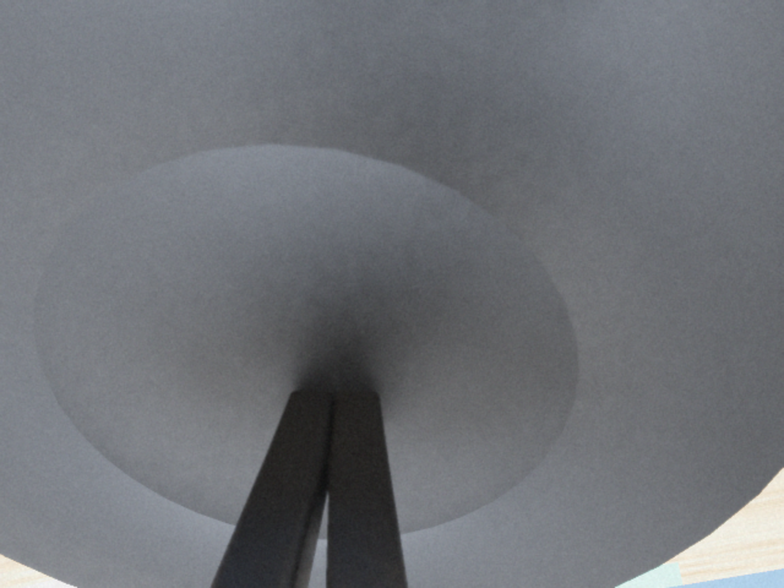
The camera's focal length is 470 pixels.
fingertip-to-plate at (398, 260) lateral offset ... Right by 1.4 cm
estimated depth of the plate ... 8.7 cm
